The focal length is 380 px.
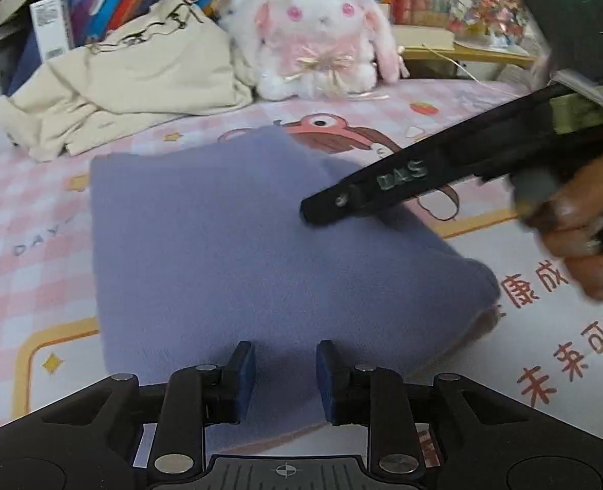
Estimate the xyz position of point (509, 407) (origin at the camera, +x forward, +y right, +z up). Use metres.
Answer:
(0.075, 0.049, -0.038)

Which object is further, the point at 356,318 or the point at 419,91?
the point at 419,91

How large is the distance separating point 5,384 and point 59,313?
64 mm

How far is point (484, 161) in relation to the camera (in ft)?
0.397

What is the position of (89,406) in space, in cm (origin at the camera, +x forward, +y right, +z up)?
(7.6, -5.1, -3.8)

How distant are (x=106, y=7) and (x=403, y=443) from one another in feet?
1.943

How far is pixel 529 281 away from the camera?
24.1 cm

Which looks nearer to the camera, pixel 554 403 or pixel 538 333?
pixel 554 403

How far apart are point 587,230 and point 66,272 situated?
31.8 cm

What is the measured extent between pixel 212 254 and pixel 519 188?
0.473 ft

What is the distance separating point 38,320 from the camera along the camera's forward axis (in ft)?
0.706

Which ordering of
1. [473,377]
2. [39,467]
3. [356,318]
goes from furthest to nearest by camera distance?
1. [473,377]
2. [356,318]
3. [39,467]

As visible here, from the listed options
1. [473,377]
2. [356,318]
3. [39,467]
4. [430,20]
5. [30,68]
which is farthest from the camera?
[430,20]

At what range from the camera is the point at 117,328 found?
16.0 cm

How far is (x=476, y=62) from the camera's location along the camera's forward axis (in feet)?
1.978

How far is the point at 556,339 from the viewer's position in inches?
8.09

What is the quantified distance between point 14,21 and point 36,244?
401 mm

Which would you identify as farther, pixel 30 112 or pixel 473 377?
pixel 30 112

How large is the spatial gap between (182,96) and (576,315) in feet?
1.482

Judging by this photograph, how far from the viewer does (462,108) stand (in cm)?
46.3

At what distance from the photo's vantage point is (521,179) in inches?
5.16

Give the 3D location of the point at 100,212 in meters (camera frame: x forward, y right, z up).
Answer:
(0.217, -0.126, 0.021)

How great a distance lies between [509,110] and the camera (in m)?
0.110
